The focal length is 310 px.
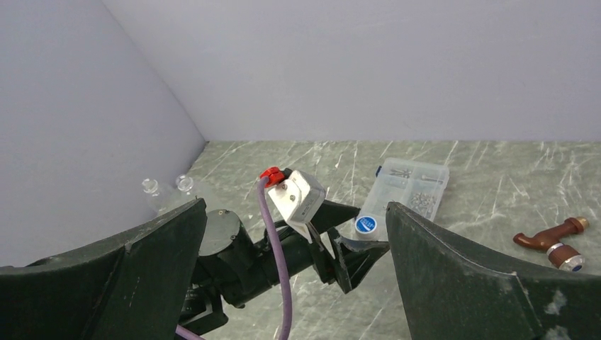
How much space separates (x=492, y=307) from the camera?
0.064m

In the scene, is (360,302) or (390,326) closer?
(390,326)

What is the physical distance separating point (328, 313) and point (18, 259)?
2.167ft

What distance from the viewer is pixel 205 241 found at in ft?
0.971

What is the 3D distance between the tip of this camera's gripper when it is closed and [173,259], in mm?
58

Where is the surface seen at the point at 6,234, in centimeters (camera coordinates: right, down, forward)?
(-61.7, 13.5, 62.7)

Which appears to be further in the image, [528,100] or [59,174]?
[59,174]

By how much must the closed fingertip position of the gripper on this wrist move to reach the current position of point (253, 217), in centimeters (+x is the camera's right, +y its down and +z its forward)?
(-12.6, 10.2, 61.8)

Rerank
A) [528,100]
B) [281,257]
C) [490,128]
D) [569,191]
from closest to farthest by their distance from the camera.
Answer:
[281,257]
[569,191]
[528,100]
[490,128]

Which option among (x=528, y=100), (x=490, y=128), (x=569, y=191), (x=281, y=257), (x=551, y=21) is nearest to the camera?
(x=281, y=257)

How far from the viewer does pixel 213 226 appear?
30.6cm

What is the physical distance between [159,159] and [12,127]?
1.149ft

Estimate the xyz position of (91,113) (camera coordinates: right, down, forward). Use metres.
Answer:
(-0.536, -0.137, 0.761)

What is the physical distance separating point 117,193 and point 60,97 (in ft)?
0.876

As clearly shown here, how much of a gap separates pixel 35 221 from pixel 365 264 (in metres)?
0.726

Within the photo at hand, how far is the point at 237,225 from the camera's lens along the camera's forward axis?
0.992 feet

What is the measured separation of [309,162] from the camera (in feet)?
2.734

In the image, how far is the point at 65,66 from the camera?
708 mm

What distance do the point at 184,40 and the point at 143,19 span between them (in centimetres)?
11.7

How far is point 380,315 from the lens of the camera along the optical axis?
0.519 m

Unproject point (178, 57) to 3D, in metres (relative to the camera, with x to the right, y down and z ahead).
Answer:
(-0.352, -0.305, 0.841)

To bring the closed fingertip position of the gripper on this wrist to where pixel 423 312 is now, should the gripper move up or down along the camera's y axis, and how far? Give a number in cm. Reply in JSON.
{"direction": "down", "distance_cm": 2.8}

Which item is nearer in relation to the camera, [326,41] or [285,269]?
[285,269]

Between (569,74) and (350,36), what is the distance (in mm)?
395

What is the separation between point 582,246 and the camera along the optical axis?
48.7 centimetres

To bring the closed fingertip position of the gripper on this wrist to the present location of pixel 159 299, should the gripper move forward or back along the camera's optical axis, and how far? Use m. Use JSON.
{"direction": "back", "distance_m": 0.044}

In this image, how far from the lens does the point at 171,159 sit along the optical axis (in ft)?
3.198
